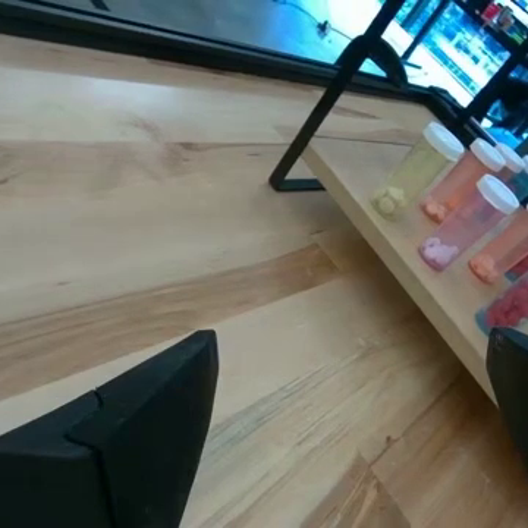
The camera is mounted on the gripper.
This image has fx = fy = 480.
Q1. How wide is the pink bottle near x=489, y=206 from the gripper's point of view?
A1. about 0.9 in

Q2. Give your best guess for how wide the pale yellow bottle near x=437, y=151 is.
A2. about 0.9 in

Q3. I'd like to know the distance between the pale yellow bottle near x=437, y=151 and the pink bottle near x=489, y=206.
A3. about 1.7 in

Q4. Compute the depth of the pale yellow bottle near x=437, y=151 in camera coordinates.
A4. about 10.9 in

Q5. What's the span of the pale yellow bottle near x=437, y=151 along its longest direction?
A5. about 2.5 in

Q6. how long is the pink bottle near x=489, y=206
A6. about 2.5 in

